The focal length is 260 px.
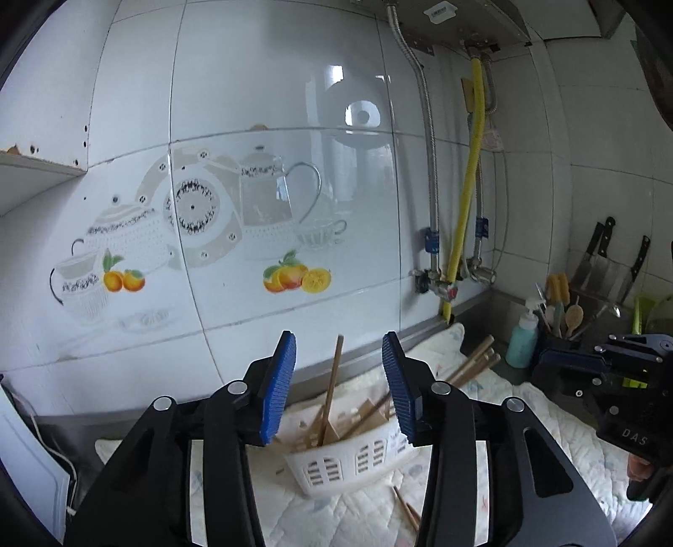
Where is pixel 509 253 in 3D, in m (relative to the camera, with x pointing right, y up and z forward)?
(0.424, 0.044, 0.545)

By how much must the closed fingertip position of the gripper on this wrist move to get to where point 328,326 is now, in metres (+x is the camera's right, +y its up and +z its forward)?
(-0.016, -0.052, 0.275)

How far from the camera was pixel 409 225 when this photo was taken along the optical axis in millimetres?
431

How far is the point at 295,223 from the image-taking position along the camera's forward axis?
1.117 feet

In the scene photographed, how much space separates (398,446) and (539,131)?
0.654 metres

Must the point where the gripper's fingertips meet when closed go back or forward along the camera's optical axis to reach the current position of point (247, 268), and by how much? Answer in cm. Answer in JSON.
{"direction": "forward", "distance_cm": 19.4}

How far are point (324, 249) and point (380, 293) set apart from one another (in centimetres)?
13.2

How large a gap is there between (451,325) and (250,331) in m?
0.403

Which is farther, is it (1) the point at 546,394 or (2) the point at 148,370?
(1) the point at 546,394

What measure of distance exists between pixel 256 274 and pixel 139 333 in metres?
0.193

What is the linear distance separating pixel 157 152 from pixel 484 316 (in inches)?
28.81

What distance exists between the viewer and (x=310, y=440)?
278mm

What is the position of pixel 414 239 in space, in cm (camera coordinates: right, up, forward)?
(13.5, 5.7, 44.4)

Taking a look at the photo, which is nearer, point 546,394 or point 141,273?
point 141,273

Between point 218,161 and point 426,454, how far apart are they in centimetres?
50.9

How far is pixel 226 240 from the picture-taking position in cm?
30.3

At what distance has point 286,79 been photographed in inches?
10.97

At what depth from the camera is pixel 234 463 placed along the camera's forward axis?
0.047m

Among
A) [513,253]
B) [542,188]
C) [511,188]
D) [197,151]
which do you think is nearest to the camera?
[197,151]

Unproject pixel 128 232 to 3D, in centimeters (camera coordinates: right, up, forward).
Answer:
(-25.9, 4.8, 23.8)

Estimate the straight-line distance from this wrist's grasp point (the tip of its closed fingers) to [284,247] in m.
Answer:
0.233

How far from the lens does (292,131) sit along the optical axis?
0.305 metres

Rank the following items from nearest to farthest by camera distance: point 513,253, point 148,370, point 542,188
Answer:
1. point 148,370
2. point 542,188
3. point 513,253

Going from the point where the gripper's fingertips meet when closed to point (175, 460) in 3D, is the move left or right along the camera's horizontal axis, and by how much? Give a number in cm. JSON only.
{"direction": "left", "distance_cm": 4.5}

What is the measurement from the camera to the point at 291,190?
32.7 cm

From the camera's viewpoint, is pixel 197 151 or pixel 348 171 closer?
pixel 197 151

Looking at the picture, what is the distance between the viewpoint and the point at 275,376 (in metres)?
0.085
